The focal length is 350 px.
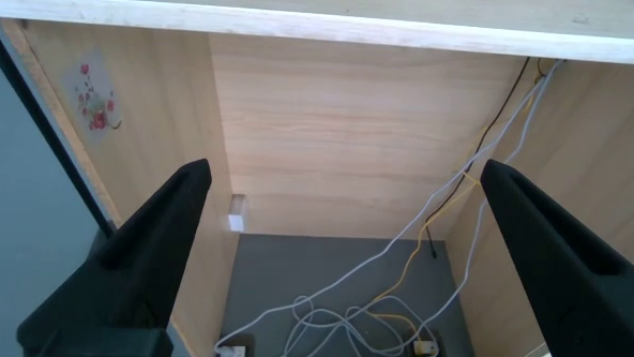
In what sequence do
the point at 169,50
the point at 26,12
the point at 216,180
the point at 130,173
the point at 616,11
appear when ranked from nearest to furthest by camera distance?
the point at 26,12 < the point at 616,11 < the point at 130,173 < the point at 169,50 < the point at 216,180

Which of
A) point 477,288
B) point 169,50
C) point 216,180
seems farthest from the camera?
point 477,288

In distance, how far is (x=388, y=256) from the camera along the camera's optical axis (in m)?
1.211

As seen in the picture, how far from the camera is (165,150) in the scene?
551mm

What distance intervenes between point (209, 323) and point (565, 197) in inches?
33.50

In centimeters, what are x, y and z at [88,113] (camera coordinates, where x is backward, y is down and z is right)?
(-35.8, -6.4, -22.3)

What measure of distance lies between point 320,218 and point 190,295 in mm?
552

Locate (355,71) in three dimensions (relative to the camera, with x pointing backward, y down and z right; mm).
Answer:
(-820, -240, 87)

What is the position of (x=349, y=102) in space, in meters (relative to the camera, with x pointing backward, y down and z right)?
(-0.877, -0.182, 0.080)

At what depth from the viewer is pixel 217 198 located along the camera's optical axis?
35.27 inches

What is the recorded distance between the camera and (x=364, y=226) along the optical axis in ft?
3.991

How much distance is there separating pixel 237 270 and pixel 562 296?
3.706ft

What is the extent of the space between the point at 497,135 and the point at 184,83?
2.493 feet

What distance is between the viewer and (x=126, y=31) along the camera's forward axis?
43.4 cm

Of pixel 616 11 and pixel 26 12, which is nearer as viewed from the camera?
pixel 26 12

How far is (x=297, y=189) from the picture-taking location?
3.564 ft

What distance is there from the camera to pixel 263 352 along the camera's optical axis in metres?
1.003

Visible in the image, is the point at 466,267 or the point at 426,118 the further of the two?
the point at 466,267

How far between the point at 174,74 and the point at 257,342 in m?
0.762

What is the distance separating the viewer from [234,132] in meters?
0.933

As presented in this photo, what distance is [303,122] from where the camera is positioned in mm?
917

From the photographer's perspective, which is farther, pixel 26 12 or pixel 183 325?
pixel 183 325

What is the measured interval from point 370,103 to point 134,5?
69.5 centimetres
